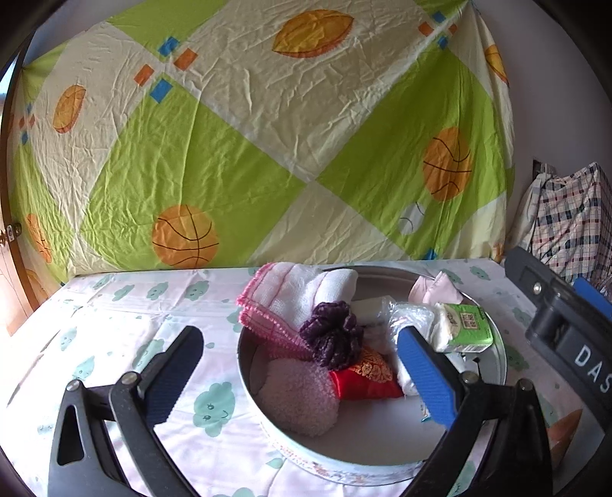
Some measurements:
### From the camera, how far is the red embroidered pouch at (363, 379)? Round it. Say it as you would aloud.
seven inches

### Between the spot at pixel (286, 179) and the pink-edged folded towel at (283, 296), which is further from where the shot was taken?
the spot at pixel (286, 179)

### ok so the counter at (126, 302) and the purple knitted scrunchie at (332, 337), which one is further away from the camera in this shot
the counter

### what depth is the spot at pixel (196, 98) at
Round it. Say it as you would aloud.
twelve inches

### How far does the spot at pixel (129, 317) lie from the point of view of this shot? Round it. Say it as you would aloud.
thirteen inches

